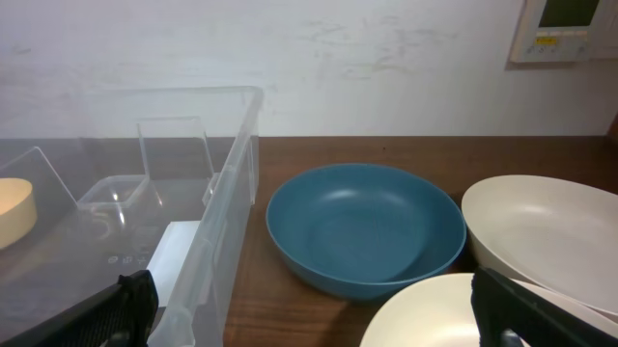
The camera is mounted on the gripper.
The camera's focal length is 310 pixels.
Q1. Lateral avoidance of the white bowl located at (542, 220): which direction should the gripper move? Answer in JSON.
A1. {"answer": "left"}

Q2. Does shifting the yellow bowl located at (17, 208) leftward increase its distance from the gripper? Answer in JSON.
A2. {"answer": true}

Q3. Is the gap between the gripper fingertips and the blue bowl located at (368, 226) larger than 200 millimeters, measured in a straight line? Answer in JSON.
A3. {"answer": true}

